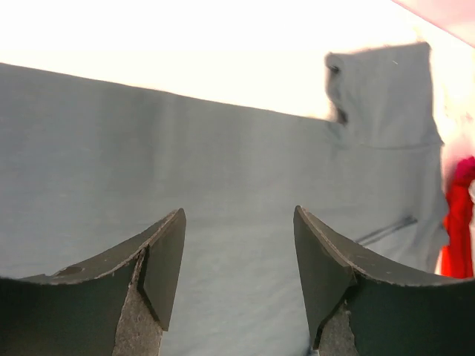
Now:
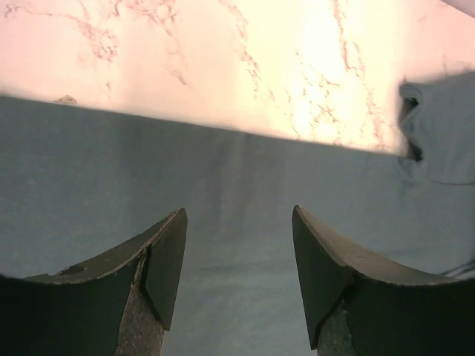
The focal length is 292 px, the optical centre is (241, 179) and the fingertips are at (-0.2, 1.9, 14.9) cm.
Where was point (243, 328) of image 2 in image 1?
[186, 283]
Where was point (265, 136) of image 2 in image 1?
[200, 98]
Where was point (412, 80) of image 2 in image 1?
[335, 51]
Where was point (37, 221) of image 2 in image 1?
out of view
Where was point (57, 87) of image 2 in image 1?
out of view
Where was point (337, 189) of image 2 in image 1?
[271, 150]
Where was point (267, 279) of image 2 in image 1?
[207, 235]
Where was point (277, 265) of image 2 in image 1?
[217, 222]
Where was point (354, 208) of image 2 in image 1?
[288, 168]
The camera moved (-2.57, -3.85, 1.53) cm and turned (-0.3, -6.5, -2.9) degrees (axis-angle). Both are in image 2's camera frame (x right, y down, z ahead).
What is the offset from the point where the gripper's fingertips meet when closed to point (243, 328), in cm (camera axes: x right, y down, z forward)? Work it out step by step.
In image 1: (186, 283)
Lens distortion: small
Corrected for the turn = (186, 283) rotated by (0.3, 6.5, 2.9) degrees = (215, 278)
Shift in y = 278 - 328 = -50 px
Pixels from centre = 278 - 179 = 99 px
Depth = (focal length * move down - pixels from centre * move ahead) / shift = (292 * (-3.85) - 99 * 1.53) / (-50) = (-1124.2 - 151.47) / (-50) = -1275.67 / (-50) = 25.5 cm
Right of the camera = (x - centre x) * depth / focal length = (243 - 241) * 25.5 / 292 = 0.2 cm
Down from the camera = (y - centre y) * depth / focal length = (328 - 179) * 25.5 / 292 = 13.0 cm
Offset = (right, down, depth) - fingertips = (0.2, 13.0, 25.5) - (-0.2, 1.9, 14.9) = (0.4, 11.1, 10.6) cm
Would the fingertips close on that exact spot? no
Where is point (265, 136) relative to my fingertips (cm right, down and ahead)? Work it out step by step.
In image 1: (200, 98)
Lens distortion: small
Corrected for the turn = (200, 98) rotated by (0.3, 6.5, 2.9) degrees = (237, 96)
Shift in y = 96 - 136 = -40 px
Pixels from centre = 96 - 179 = -83 px
Depth = (focal length * move down - pixels from centre * move ahead) / shift = (292 * (-3.85) - (-83) * 1.53) / (-40) = (-1124.2 - (-126.99)) / (-40) = -997.21 / (-40) = 24.9 cm
Right of the camera = (x - centre x) * depth / focal length = (265 - 241) * 24.9 / 292 = 2.0 cm
Down from the camera = (y - centre y) * depth / focal length = (136 - 179) * 24.9 / 292 = -3.7 cm
Offset = (right, down, depth) - fingertips = (2.0, -3.7, 24.9) - (-0.2, 1.9, 14.9) = (2.2, -5.6, 10.0) cm
Would the fingertips close on that exact spot? no
